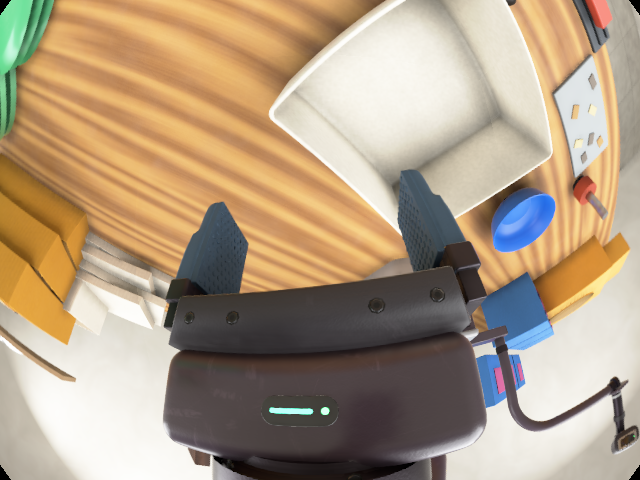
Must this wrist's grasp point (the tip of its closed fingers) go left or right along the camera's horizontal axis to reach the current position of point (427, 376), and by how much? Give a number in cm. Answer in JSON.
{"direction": "right", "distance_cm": 2.9}

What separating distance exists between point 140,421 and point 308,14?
2.28 meters

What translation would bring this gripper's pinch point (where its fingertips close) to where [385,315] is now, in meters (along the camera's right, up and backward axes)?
(0.021, -0.037, 0.071)

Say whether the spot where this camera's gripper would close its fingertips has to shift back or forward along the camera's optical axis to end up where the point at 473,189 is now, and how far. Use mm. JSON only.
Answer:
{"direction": "forward", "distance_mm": 84}

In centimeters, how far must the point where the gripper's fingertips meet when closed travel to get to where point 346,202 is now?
22.8

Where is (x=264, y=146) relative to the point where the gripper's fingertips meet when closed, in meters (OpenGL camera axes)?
(-0.068, 0.103, -0.149)

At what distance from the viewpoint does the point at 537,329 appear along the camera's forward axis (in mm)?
463

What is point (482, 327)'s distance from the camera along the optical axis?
0.88 m

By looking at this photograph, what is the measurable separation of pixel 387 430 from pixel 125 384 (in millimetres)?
2163

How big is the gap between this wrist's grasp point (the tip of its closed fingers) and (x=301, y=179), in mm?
202

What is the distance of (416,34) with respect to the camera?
165mm

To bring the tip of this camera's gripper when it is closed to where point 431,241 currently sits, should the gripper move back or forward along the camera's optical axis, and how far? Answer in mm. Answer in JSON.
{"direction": "back", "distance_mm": 48}

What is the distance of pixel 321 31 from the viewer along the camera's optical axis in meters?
0.17

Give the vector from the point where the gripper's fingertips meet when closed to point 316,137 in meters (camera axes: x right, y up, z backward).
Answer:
(0.000, 0.071, -0.059)

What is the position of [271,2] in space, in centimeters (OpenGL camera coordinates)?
(-4.8, 23.7, -14.6)

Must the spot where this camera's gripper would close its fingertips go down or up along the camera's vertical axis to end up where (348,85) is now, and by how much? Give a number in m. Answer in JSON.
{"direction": "up", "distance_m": 0.152}

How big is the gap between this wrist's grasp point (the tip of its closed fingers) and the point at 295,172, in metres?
0.20

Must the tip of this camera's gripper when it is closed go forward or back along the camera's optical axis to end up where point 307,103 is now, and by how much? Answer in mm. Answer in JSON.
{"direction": "forward", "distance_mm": 99}

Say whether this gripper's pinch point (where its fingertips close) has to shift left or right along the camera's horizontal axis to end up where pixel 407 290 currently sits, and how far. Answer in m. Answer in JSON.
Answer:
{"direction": "right", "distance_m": 0.028}

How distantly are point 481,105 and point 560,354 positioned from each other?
227.1 centimetres
